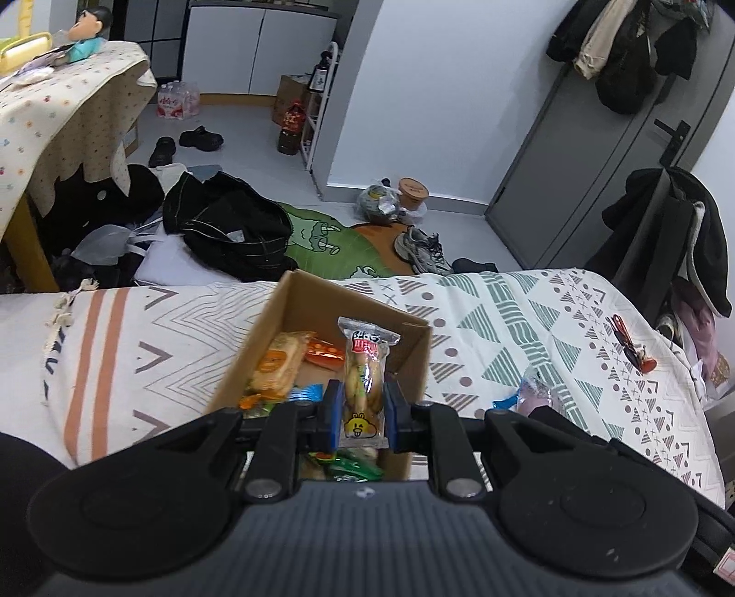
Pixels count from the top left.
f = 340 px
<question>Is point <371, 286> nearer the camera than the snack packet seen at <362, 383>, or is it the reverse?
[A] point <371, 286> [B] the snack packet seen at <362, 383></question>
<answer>B</answer>
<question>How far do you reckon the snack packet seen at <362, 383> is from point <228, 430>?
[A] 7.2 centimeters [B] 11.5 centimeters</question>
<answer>A</answer>
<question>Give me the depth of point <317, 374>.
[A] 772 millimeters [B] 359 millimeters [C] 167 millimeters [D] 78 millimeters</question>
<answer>B</answer>
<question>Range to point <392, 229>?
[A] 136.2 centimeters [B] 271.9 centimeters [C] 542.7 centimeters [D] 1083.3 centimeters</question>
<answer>A</answer>
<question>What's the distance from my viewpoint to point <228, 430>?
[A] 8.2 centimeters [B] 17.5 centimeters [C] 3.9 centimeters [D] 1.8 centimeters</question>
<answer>A</answer>
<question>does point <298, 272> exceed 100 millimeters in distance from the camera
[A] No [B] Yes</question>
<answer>B</answer>
